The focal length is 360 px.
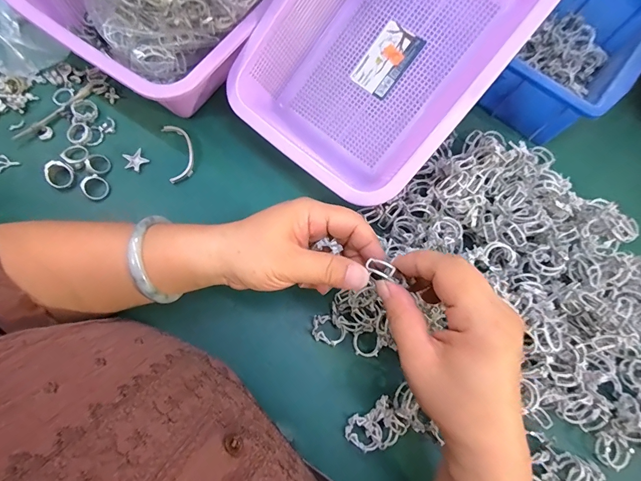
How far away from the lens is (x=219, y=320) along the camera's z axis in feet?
1.057

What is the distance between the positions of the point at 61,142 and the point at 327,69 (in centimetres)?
28.3

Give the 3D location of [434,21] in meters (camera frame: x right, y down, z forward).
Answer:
(0.109, -0.214, 0.364)

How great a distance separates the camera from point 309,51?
0.377 meters

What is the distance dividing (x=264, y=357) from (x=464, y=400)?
7.24 inches

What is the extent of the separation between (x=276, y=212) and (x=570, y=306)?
25.7 cm

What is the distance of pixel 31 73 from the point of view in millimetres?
358

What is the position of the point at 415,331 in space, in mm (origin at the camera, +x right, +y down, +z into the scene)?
(55, 54, 220)

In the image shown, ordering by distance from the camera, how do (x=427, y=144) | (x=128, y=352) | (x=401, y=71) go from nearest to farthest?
(x=128, y=352), (x=427, y=144), (x=401, y=71)

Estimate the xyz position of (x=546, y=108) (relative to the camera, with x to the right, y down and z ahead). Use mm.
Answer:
(217, -129, 371)

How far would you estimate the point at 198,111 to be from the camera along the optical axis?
0.376 meters

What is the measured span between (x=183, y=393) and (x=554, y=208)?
334 mm

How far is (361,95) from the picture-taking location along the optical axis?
379 millimetres

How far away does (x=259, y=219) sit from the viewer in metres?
0.245

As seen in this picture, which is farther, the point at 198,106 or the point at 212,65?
the point at 198,106

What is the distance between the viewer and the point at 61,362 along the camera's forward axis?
0.193m

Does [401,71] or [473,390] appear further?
[401,71]

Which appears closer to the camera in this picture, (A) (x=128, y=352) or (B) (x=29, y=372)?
(B) (x=29, y=372)

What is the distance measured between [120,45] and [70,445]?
0.317 metres

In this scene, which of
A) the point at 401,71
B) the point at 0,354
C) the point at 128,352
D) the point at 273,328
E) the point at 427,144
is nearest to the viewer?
the point at 0,354

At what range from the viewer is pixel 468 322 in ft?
0.647

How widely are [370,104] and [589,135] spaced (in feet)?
0.818

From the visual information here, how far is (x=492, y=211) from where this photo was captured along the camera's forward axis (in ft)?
1.126
